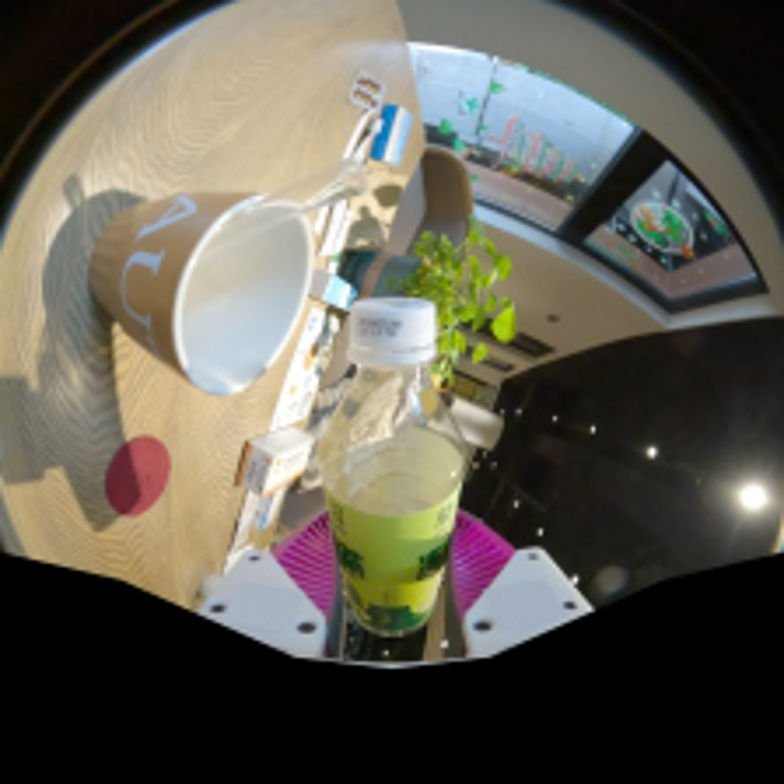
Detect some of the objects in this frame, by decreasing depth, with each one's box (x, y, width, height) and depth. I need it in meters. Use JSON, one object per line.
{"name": "brown chair", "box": [385, 144, 87, 112], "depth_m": 1.232}
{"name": "white box", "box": [270, 304, 56, 126], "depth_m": 0.527}
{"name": "white box", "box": [228, 486, 59, 78], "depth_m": 0.514}
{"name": "white box", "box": [238, 427, 77, 70], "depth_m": 0.413}

